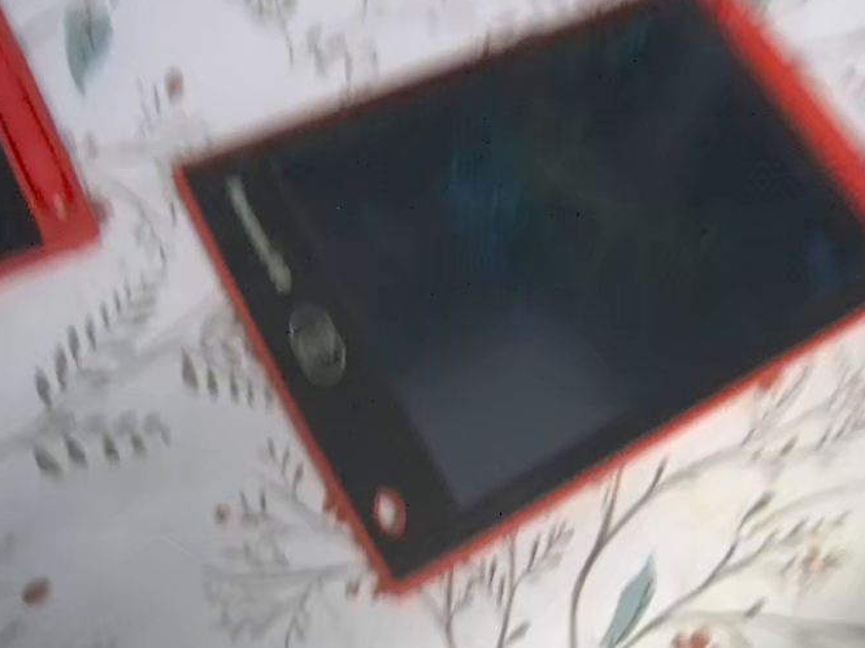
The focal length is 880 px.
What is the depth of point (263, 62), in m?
0.294
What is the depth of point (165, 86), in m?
0.284
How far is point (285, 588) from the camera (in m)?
0.232
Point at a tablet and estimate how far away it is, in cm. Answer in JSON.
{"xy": [565, 238], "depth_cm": 28.6}
